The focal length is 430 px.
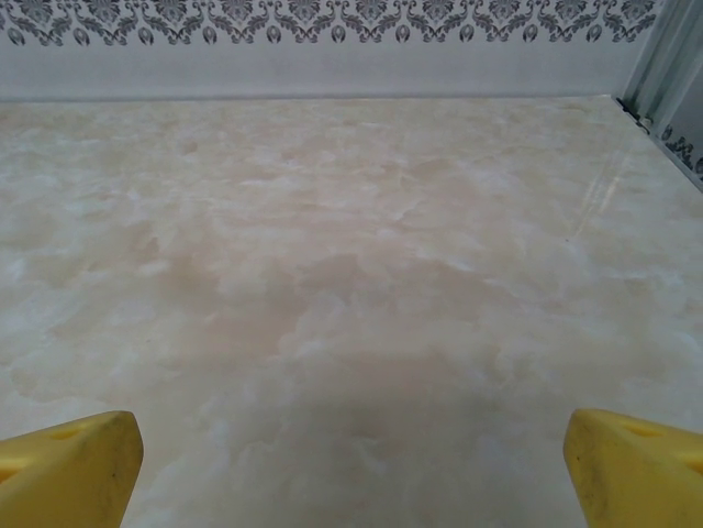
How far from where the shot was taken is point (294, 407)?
18.9cm

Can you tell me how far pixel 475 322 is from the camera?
8.70 inches

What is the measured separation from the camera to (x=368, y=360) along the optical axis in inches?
8.11

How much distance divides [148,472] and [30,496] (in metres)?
0.120

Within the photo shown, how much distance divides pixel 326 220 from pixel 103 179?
169 millimetres

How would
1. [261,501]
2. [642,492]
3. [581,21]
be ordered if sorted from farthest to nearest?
[581,21] > [261,501] > [642,492]

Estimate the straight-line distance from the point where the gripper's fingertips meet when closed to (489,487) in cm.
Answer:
10.3

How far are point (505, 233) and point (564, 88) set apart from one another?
9.84 inches

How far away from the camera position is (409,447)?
17.7 cm

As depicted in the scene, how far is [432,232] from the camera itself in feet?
0.883

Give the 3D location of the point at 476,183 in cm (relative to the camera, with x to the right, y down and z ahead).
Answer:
(8.8, -6.0, 30.6)

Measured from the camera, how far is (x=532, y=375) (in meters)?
0.200

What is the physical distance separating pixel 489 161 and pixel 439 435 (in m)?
0.219

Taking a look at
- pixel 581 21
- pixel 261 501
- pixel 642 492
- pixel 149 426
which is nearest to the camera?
pixel 642 492

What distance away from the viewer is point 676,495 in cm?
6.3

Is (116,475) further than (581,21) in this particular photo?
No

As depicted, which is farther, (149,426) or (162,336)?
(162,336)

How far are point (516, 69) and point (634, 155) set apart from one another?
0.490ft

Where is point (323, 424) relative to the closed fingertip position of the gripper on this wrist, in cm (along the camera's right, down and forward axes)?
(-1.3, 3.1, 9.1)

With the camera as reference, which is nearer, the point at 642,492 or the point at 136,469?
the point at 642,492

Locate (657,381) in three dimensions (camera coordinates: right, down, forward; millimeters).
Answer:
(141, 52, 198)

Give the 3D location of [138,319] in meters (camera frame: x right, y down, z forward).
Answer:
(-0.110, 0.026, 0.222)

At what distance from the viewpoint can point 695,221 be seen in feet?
0.908

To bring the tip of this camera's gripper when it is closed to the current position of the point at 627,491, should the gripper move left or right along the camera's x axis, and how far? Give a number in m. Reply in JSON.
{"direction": "right", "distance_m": 0.047}

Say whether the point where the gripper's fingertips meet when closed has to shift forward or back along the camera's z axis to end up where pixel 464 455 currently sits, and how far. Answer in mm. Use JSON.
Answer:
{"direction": "forward", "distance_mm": 81}

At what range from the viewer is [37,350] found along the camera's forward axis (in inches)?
8.24

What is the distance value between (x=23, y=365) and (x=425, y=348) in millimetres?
193
